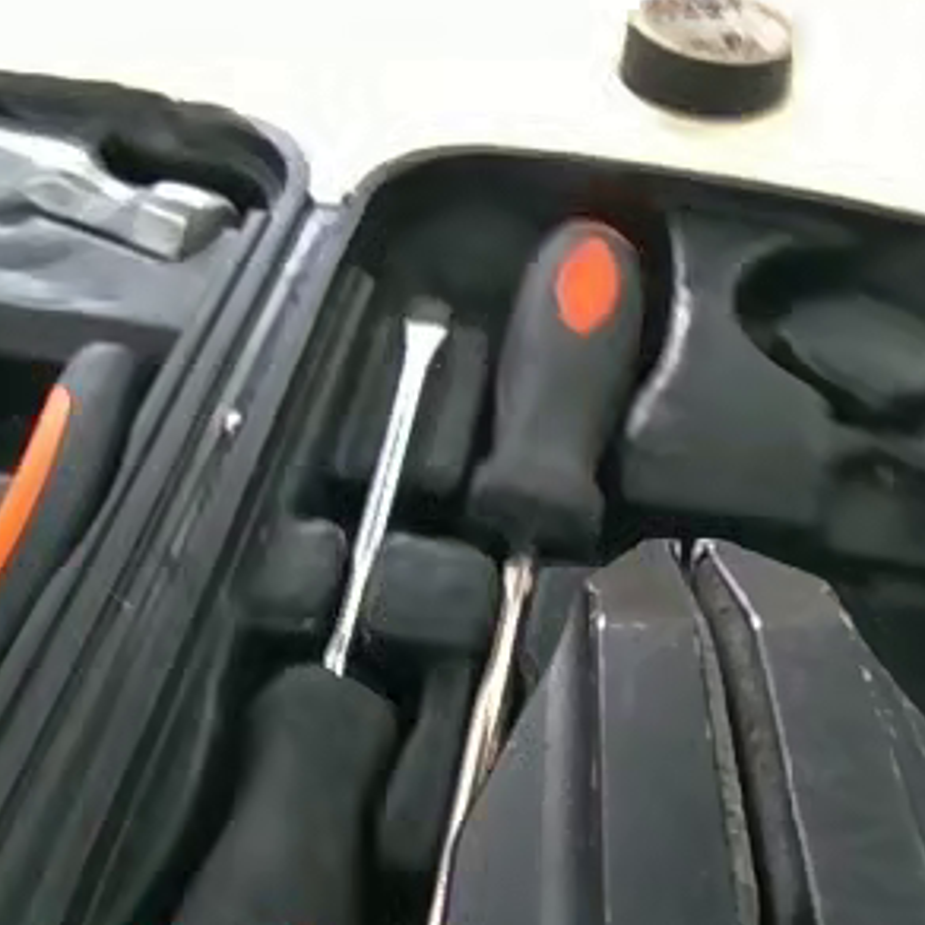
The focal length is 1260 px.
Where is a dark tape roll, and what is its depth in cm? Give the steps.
Location: (711, 49)
Endpoints: (625, 44), (788, 62)
Apparent span = sqrt((788 - 625)^2 + (62 - 44)^2) = 164 px
True span: about 4.8 cm
Distance from the camera = focal length * true span / apparent span = 1260 * 4.8 / 164 = 36.9 cm
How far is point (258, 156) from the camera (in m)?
0.261
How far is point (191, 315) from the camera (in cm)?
21.9
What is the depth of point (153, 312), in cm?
21.8
